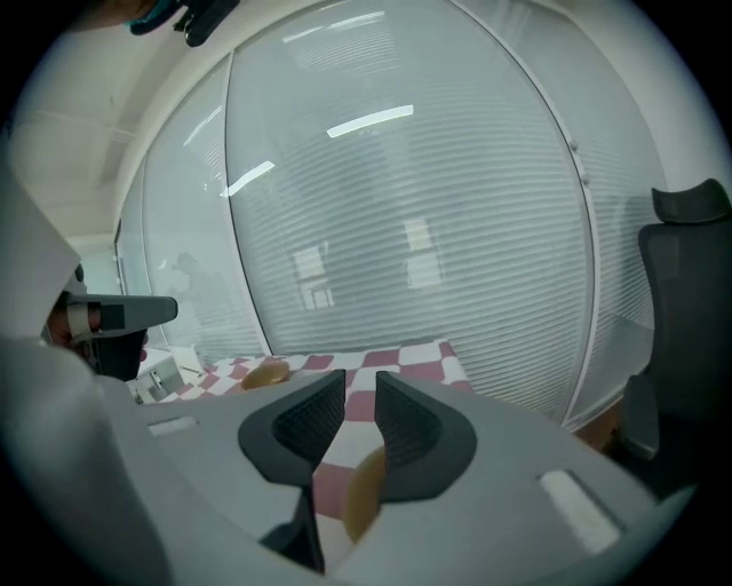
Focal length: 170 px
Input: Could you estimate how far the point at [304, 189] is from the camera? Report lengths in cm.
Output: approx. 39.9 cm
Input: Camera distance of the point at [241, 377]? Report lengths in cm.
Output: approx. 38.8 cm
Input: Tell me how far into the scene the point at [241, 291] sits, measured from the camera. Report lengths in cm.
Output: approx. 49.8 cm
